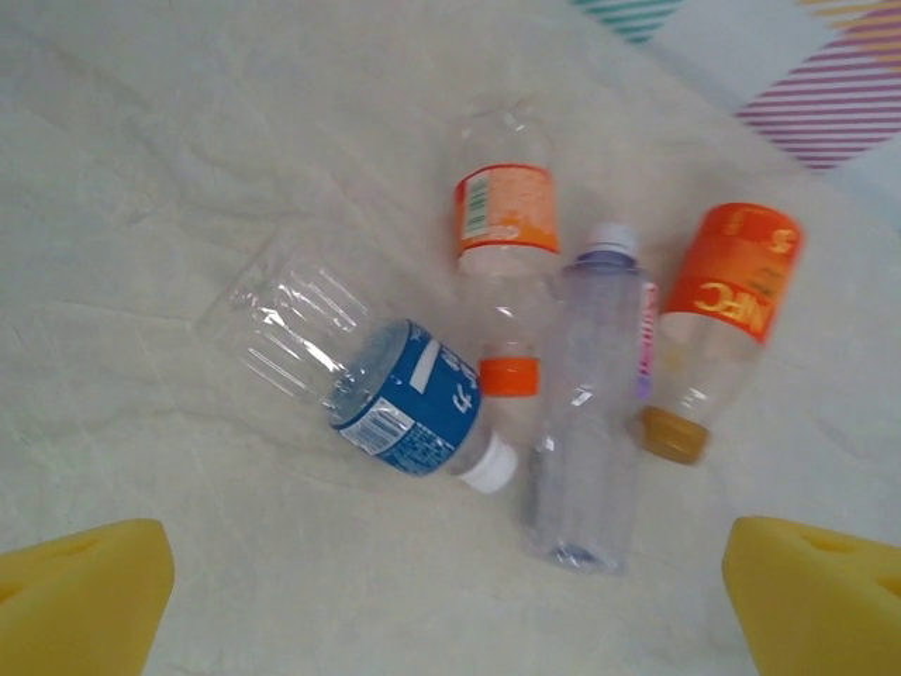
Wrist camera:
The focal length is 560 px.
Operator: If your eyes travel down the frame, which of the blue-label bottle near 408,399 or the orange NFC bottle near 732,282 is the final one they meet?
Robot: The blue-label bottle
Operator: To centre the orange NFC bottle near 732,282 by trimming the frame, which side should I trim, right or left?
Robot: Left
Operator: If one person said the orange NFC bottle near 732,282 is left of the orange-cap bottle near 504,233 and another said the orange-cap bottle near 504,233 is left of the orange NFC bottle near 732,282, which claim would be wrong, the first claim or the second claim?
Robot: The first claim
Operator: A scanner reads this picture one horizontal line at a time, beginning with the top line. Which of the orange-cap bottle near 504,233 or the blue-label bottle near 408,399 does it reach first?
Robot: The orange-cap bottle
